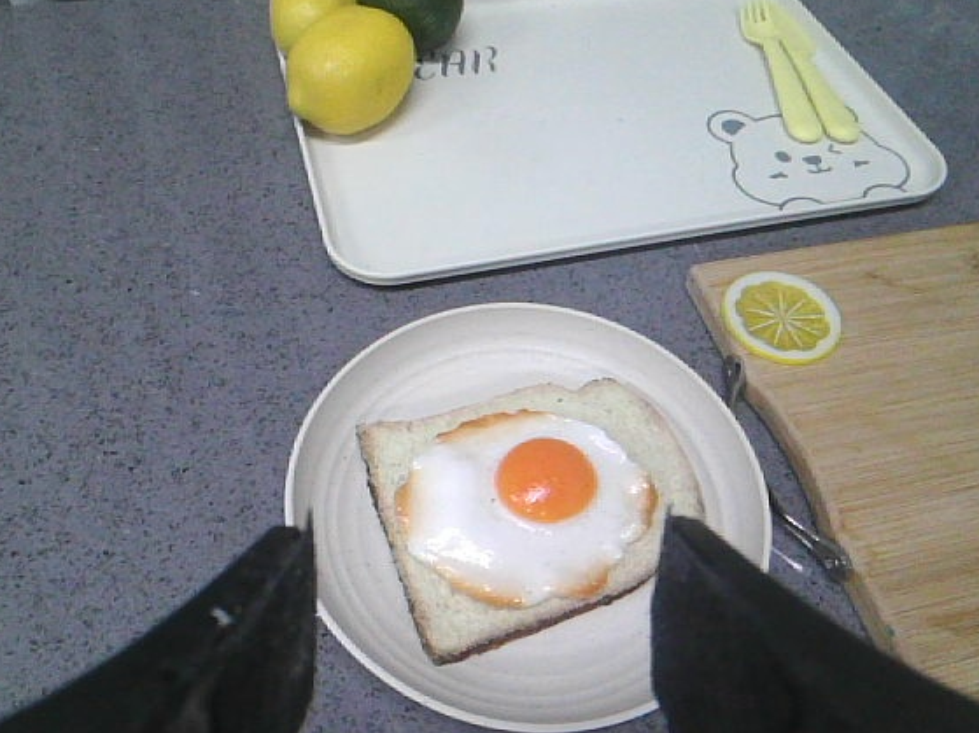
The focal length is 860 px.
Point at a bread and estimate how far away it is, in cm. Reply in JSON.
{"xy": [457, 625], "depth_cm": 32.3}
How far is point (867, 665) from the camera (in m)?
0.08
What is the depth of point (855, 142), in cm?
54.3
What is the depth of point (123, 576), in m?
0.35
